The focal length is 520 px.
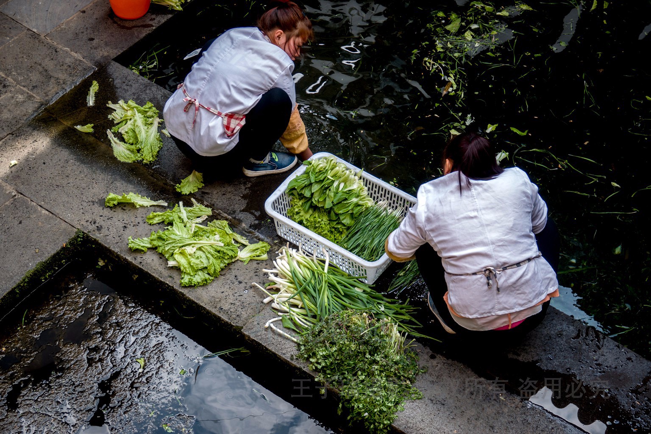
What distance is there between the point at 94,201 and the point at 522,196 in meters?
3.07

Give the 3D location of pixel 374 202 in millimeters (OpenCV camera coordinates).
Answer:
(368, -106, 3889)

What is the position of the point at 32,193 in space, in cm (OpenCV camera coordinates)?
(-225, -18, 402)

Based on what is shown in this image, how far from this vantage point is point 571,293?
3.88 meters

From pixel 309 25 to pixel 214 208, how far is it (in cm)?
153

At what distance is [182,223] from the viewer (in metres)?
3.81

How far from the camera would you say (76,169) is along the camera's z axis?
417 cm

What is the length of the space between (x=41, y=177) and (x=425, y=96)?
340 centimetres

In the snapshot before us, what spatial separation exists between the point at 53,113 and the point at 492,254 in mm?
3843

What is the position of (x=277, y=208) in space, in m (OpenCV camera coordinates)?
(-0.36, -0.07, 3.92)

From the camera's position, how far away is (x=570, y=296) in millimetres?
3873

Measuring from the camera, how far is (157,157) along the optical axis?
14.2 ft

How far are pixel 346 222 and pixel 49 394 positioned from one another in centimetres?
225

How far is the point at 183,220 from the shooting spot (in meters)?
3.84

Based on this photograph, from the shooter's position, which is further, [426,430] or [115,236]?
[115,236]

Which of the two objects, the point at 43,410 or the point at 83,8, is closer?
the point at 43,410

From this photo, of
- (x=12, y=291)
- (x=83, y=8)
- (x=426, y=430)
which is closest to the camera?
(x=426, y=430)

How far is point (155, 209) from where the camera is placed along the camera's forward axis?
395cm

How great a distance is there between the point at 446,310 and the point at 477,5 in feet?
12.0

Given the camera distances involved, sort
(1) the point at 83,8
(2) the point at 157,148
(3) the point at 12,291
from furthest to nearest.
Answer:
(1) the point at 83,8
(2) the point at 157,148
(3) the point at 12,291

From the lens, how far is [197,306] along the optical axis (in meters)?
3.50

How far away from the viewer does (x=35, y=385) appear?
338 centimetres

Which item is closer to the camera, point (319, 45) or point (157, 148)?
point (157, 148)
